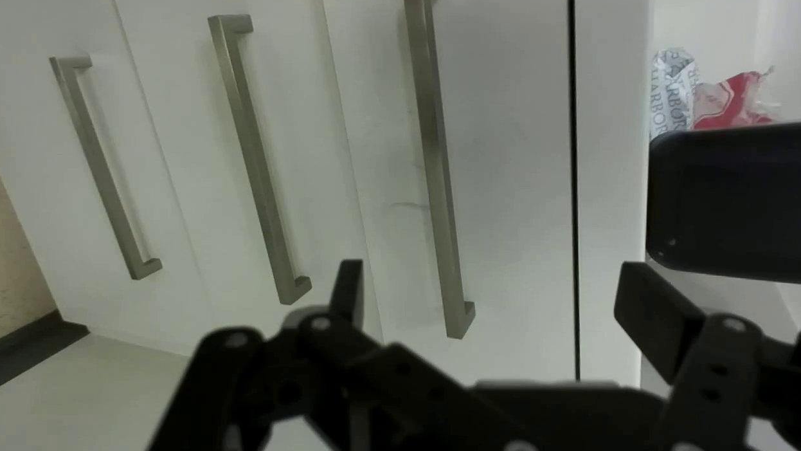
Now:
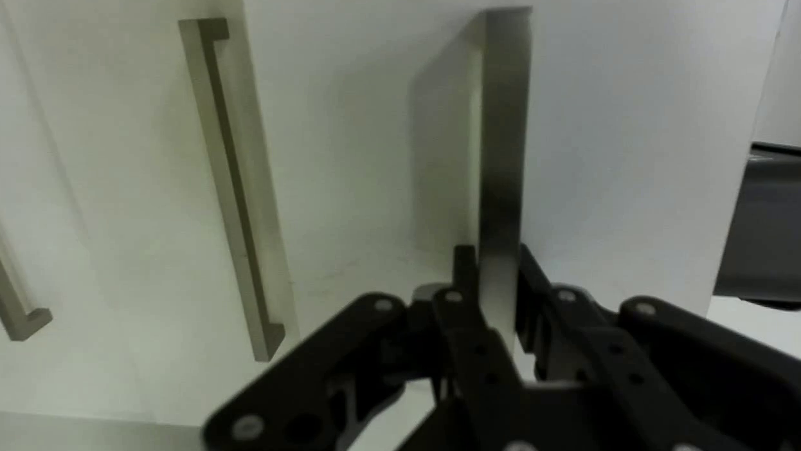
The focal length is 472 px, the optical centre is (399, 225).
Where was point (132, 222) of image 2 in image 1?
[204, 187]
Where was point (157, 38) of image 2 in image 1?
[208, 36]
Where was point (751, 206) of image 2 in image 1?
[782, 170]
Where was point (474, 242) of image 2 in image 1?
moved
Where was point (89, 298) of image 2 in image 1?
[182, 250]
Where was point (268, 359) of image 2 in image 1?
[290, 301]
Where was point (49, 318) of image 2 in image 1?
[160, 266]
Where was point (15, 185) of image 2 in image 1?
[135, 159]
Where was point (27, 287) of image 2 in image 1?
[146, 240]
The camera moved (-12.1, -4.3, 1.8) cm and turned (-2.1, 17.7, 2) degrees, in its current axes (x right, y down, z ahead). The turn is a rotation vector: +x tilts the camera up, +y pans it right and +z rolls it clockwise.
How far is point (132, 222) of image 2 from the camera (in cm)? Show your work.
Match in image 1: (204, 187)
Lens distortion: small
Corrected for the turn = (204, 187) rotated by (2.1, -17.7, -2) degrees = (-2, 171)
Disparity in x = -2 - 132 = -134 px
Pixels from centre = -2 - 399 = -401 px
Depth = (focal length * move right - pixels from centre * move ahead) / disparity = (472 * (-12.1) - (-401) * 1.8) / (-134) = (-5711.2 - (-721.8)) / (-134) = -4989.4 / (-134) = 37.2 cm
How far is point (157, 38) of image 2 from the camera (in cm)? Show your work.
Match in image 1: (208, 36)
Lens distortion: small
Corrected for the turn = (208, 36) rotated by (2.1, -17.7, -2) degrees = (-8, -16)
Disparity in x = -8 - 157 = -165 px
Pixels from centre = -8 - 399 = -407 px
Depth = (focal length * move right - pixels from centre * move ahead) / disparity = (472 * (-12.1) - (-407) * 1.8) / (-165) = (-5711.2 - (-732.6)) / (-165) = -4978.6 / (-165) = 30.2 cm
